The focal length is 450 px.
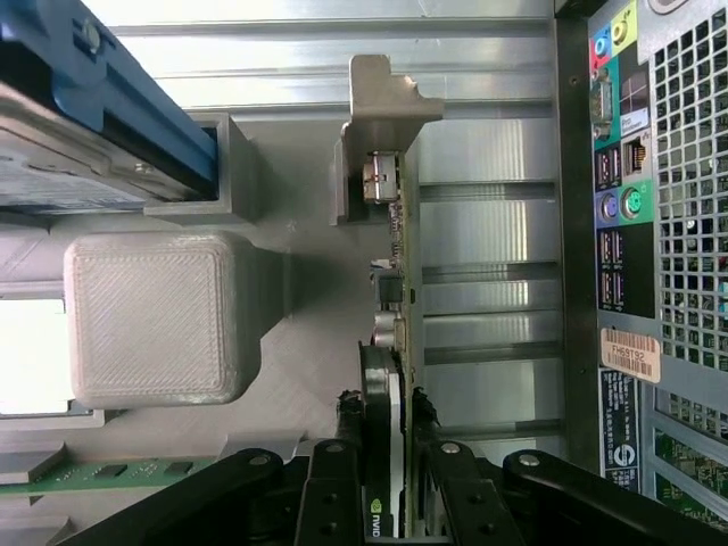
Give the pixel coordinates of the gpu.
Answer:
[391,263]

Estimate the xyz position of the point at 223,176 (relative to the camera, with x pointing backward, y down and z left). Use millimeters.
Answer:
(-171, -39, 53)

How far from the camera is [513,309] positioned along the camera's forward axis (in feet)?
0.727

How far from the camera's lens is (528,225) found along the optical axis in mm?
220

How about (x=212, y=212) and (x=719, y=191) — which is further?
(x=212, y=212)

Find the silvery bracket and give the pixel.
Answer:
(381, 115)

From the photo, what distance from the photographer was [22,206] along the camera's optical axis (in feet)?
0.544

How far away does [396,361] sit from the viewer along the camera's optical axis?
0.144 m

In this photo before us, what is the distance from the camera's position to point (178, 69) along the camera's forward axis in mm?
212

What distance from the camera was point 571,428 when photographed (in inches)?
8.31

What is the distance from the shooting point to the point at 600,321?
0.667ft

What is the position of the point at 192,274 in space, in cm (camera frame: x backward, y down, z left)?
(-7.0, -0.1, 2.7)

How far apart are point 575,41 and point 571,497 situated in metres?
0.197

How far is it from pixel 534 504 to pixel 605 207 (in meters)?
0.147

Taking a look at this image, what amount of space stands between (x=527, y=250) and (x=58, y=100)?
19.7cm

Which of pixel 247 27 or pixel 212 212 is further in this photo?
pixel 247 27

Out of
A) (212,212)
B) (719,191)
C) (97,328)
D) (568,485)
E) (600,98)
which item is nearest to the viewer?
(97,328)

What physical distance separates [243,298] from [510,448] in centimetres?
19.4

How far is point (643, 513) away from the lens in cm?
8.1
